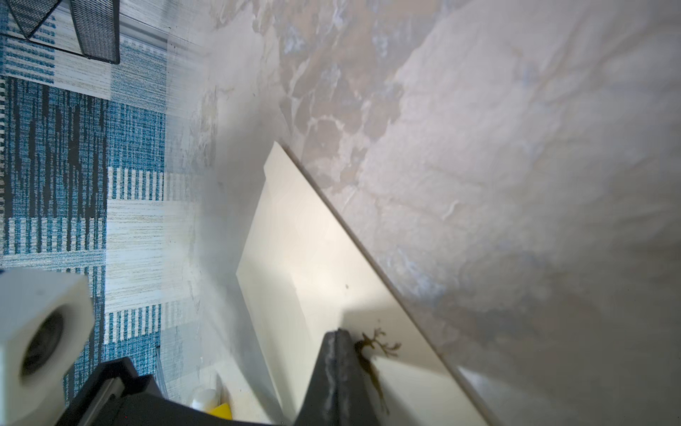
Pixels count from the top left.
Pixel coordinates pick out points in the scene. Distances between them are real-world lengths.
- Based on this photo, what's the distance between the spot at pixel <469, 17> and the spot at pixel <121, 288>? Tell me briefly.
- About 78.8 centimeters.
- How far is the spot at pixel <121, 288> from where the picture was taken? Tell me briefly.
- Approximately 57.7 centimeters.
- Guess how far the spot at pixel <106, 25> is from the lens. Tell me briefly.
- 37.4 centimeters, roughly.
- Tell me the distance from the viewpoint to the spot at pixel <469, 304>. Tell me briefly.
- Roughly 6.4 centimeters from the viewpoint.
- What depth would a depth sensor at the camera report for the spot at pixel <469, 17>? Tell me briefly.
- Around 6.5 centimeters.
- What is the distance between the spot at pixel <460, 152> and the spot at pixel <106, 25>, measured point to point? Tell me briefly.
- I get 56.1 centimeters.
